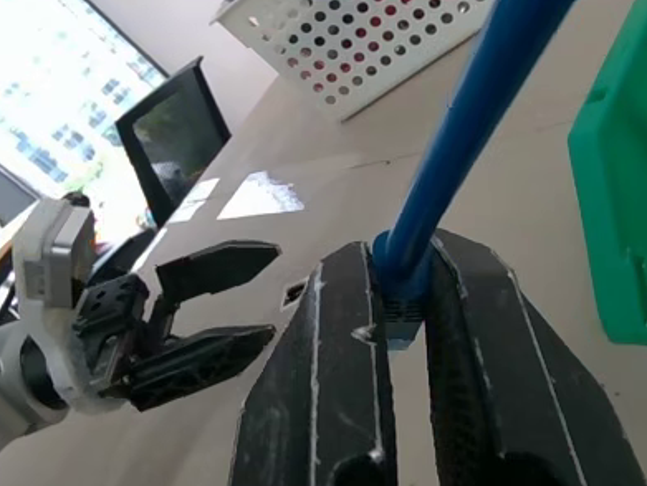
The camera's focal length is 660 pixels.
distance from camera to point (202, 470): 35.3 cm
point (598, 124)/point (469, 361) farther from lens: point (598, 124)
distance from camera to point (315, 281): 8.2 cm
point (341, 106) observed depth: 54.1 cm
measured depth of point (392, 295): 8.9 cm
point (315, 281) to point (598, 124) straight line: 12.8 cm
camera range to point (85, 346): 33.0 cm
